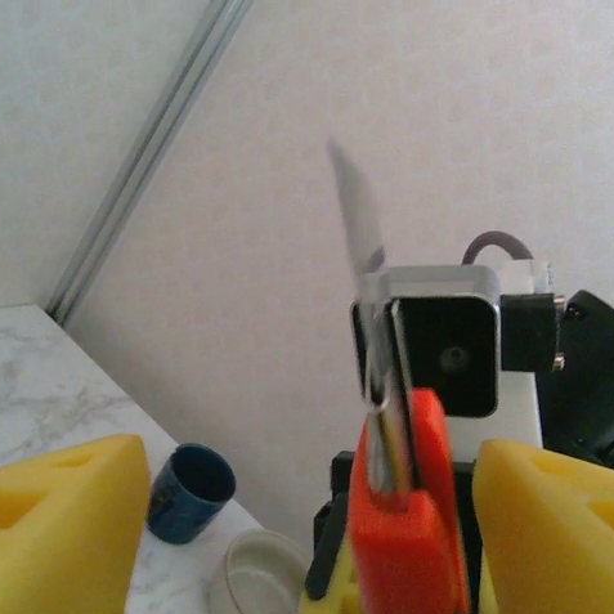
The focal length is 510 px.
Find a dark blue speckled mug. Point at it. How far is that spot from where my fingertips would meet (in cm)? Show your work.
Where the fingertips would meet: at (312, 464), depth ~ 9.5 cm
Dark blue speckled mug: at (193, 466), depth ~ 63.7 cm
Forward = object depth - fingertip depth = 63.7 - 9.5 = 54.2 cm
Right of the fingertips ~ -14.5 cm
Down from the fingertips ~ 17.3 cm
Straight-line distance = sqrt(forward**2 + right**2 + down**2) = sqrt(54.2**2 + (-14.5)**2 + 17.3**2) = 58.7 cm
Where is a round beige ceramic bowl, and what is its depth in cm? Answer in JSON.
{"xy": [259, 578], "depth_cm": 62.0}
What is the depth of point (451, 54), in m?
0.628
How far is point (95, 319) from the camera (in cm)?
86.0
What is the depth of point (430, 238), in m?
0.660
